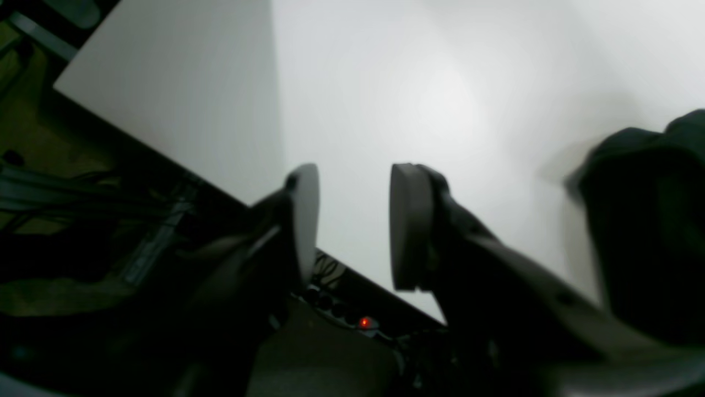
the depth at pixel column 34, row 130 in inches? No need to be exact. Use a full sentence. Seen from the camera, pixel column 34, row 130 lies at a depth of 36 in.
Find the real distance, not the image one, between pixel column 524, row 208 and pixel column 472, row 139. [inches] No need to be exact. Use a full sentence. The actual distance between pixel column 524, row 208 and pixel column 472, row 139 is close to 2 in.
Check whether the distance from the camera to pixel column 605, row 257 exceeds 5 in. True or false? True.
Estimate depth: pixel column 209, row 72. [inches] No need to be exact. Use a full sentence. Pixel column 209, row 72 appears at a camera distance of 8 in.
